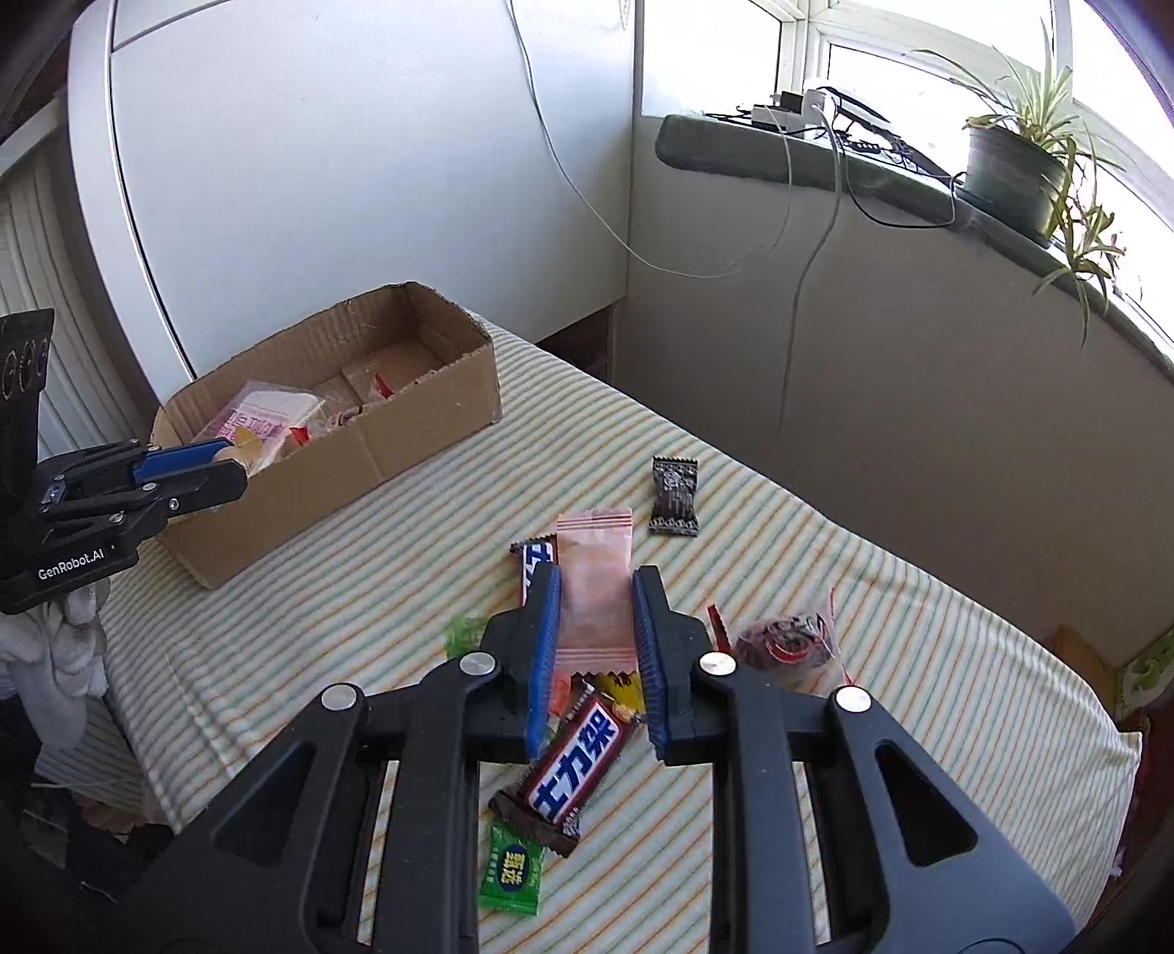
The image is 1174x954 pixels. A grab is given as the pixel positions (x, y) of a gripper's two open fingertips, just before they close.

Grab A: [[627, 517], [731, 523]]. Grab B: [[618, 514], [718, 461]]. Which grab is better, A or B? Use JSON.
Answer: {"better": "B", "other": "slips"}

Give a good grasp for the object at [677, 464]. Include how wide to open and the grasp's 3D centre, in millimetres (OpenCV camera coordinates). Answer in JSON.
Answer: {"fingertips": [[624, 487], [723, 488]], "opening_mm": 63, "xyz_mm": [51, 15, 275]}

